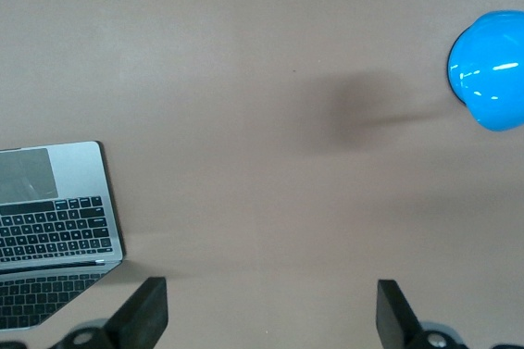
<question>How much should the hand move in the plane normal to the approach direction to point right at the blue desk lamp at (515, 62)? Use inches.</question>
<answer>8.1 inches right; 4.9 inches up</answer>
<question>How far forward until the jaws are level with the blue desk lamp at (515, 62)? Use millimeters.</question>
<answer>168 millimeters</answer>
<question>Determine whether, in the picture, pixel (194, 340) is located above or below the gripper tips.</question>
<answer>below</answer>
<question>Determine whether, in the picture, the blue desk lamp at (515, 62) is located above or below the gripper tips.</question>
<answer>above</answer>
